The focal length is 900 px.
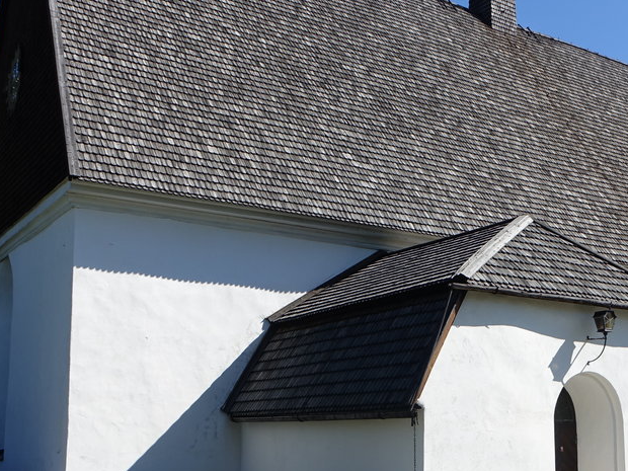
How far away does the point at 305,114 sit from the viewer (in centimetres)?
1808

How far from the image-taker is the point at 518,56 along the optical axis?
24390 millimetres

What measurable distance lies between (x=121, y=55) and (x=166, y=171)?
2837mm

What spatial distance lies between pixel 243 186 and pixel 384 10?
8.81 m

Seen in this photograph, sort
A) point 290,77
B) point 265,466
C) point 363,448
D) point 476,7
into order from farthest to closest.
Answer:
point 476,7, point 290,77, point 265,466, point 363,448

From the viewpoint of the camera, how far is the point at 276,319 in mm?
16366

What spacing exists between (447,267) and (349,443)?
2882 mm

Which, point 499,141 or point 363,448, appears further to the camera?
point 499,141

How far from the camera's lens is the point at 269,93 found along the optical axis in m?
18.1

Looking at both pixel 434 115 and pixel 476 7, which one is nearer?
pixel 434 115

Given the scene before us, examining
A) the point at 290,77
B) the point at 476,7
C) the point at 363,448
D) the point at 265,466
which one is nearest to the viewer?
the point at 363,448

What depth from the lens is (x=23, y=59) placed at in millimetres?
19528

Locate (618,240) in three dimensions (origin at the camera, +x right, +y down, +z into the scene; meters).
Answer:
(6.70, 0.10, 19.28)

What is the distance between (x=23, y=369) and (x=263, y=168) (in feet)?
19.6

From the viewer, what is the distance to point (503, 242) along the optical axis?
13.3 meters

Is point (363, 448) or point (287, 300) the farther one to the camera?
point (287, 300)

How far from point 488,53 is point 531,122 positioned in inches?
112

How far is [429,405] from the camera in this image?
37.8ft

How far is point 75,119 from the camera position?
50.6 feet

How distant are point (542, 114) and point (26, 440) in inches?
548

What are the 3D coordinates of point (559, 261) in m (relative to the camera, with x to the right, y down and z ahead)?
(3.80, 0.40, 13.65)

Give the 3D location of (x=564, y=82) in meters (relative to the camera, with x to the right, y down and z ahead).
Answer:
(6.92, -4.24, 24.46)

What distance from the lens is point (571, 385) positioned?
14.1 meters
